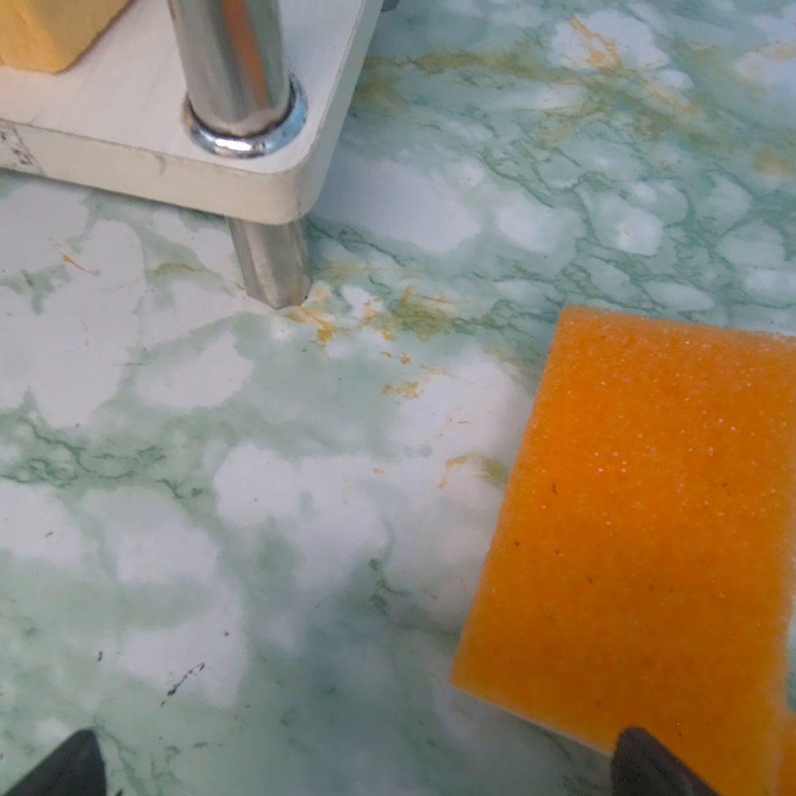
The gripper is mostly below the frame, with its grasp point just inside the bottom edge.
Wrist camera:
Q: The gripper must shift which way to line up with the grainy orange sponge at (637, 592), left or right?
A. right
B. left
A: A
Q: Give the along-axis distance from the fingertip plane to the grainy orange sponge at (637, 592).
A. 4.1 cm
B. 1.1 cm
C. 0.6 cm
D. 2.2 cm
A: A
